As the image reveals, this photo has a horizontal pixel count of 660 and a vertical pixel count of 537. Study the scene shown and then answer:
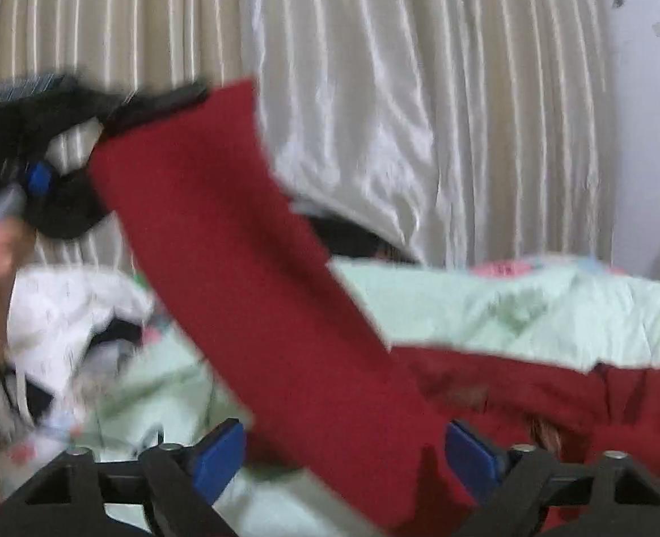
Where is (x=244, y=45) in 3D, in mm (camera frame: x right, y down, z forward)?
(-230, -609, 1009)

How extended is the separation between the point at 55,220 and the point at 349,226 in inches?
34.50

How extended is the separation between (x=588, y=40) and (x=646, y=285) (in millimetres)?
1350

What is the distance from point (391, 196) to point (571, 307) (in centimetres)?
60.5

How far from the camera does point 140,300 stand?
2.422ft

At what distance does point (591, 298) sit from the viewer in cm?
52.8

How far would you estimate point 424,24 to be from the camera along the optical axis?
44.64 inches

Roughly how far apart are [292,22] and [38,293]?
912mm

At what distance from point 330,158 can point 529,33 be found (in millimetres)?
935

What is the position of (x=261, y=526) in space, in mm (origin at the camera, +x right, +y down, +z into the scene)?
(-61, 218, 308)

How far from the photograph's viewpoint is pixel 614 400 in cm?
36.8

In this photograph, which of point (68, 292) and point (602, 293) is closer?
point (602, 293)

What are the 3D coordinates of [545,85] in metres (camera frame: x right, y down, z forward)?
(0.771, -0.696, 1.293)

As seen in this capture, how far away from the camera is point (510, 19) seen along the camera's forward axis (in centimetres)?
120.8

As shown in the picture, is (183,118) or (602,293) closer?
(183,118)

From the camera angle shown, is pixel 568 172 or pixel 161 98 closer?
pixel 161 98

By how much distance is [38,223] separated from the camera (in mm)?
200

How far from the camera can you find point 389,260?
1.083 meters

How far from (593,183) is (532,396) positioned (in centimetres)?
140.5

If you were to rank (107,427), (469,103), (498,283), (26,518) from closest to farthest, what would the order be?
(26,518) < (107,427) < (498,283) < (469,103)

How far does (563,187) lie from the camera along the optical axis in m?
1.407

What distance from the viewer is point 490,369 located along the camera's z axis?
0.456 metres

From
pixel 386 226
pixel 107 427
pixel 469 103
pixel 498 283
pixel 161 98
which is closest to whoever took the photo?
pixel 161 98
